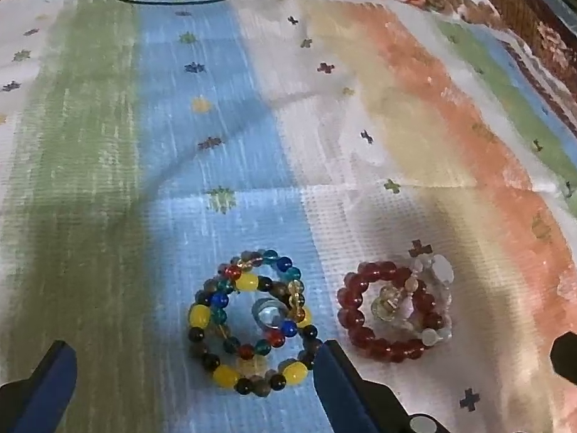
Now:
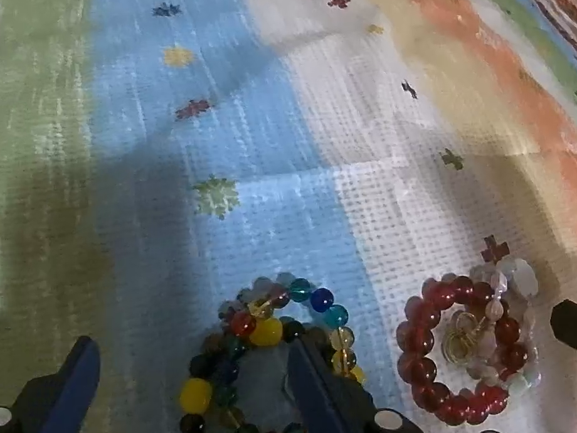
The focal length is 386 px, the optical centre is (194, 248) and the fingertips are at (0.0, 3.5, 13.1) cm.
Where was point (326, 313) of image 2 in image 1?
[286, 272]
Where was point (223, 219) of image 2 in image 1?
[225, 214]
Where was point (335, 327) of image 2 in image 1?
[292, 279]
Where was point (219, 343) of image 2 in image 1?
[216, 285]
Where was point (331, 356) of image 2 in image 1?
[288, 298]
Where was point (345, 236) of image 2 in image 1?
[304, 230]
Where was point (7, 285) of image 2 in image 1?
[75, 243]
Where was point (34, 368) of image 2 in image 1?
[91, 295]
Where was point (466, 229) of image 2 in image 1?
[396, 233]
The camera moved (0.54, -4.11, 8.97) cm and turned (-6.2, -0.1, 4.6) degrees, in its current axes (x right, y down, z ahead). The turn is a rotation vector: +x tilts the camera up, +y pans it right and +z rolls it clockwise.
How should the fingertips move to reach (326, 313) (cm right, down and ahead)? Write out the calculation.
Same point in image 1: (286, 272)
Lens distortion: small
Corrected for the turn = (286, 272) rotated by (6.2, 0.1, -4.6) degrees = (287, 223)
Disparity in y = 223 - 313 = -90 px
Pixels from centre = 223 - 248 = -25 px
Depth = (focal length × move down - pixels from centre × move ahead) / disparity = (386 × (-4.11) - (-25) × 8.97) / (-90) = (-1586.46 - (-224.25)) / (-90) = -1362.21 / (-90) = 15.1 cm
Right of the camera ≈ 5.5 cm
Down from the camera ≈ 2.7 cm
Offset = (right, down, depth) - fingertips = (5.5, 2.7, 15.1) - (0.0, 3.5, 13.1) = (5.5, -0.8, 2.0) cm
Would the fingertips close on that exact spot? no
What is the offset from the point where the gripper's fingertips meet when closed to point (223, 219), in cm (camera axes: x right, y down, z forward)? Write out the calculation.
Same point in image 1: (225, 214)
Lens distortion: small
Corrected for the turn = (225, 214) rotated by (6.2, 0.1, -4.6) degrees = (222, 169)
Disparity in y = 169 - 219 = -50 px
Pixels from centre = 169 - 248 = -79 px
Depth = (focal length × move down - pixels from centre × move ahead) / disparity = (386 × (-4.11) - (-79) × 8.97) / (-50) = (-1586.46 - (-708.63)) / (-50) = -877.83 / (-50) = 17.6 cm
Right of the camera = (x - centre x) × depth / focal length = (223 - 194) × 17.6 / 386 = 1.3 cm
Down from the camera = (y - centre y) × depth / focal length = (219 - 248) × 17.6 / 386 = -1.3 cm
Offset = (right, down, depth) - fingertips = (1.3, -1.3, 17.6) - (0.0, 3.5, 13.1) = (1.3, -4.8, 4.5) cm
Would the fingertips close on that exact spot? no
